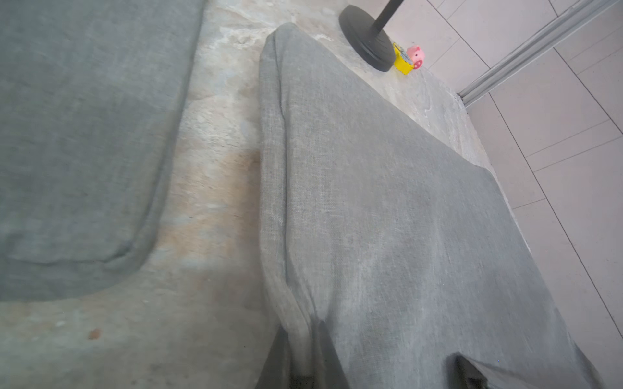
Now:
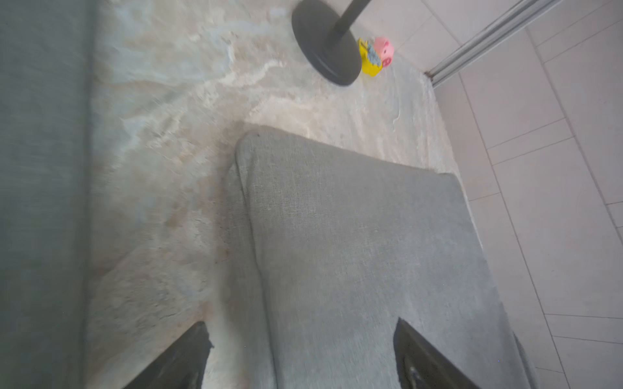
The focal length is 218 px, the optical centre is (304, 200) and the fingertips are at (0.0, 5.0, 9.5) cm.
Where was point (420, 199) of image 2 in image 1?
[449, 162]
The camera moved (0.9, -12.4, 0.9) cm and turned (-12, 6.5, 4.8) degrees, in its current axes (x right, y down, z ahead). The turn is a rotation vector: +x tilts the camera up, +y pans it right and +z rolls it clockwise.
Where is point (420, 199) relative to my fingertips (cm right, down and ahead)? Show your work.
Same point in image 1: (449, 162)
Lens distortion: small
With the camera's turn undone = (449, 162) rotated by (12, -6.5, -4.8) degrees = (418, 105)
Shift in y = 105 - 199 = -94 px
Pixels from centre = 105 - 200 = -95 px
Depth = (focal length * move down - pixels from centre * move ahead) / shift = (218 * (-12.4) - (-95) * 0.9) / (-94) = (-2703.2 - (-85.5)) / (-94) = -2617.7 / (-94) = 27.8 cm
Right of the camera = (x - centre x) * depth / focal length = (420 - 304) * 27.8 / 218 = 14.8 cm
Down from the camera = (y - centre y) * depth / focal length = (199 - 200) * 27.8 / 218 = -0.1 cm
From the fingertips = (right, down, depth) - fingertips = (14.8, -0.1, 27.8) - (0.0, 5.0, 9.5) = (14.8, -5.1, 18.3) cm
Between the fingers? no
